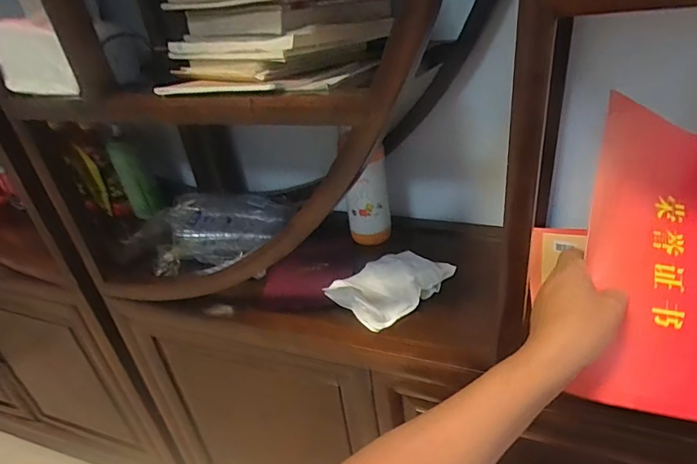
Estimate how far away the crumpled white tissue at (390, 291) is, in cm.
65.1
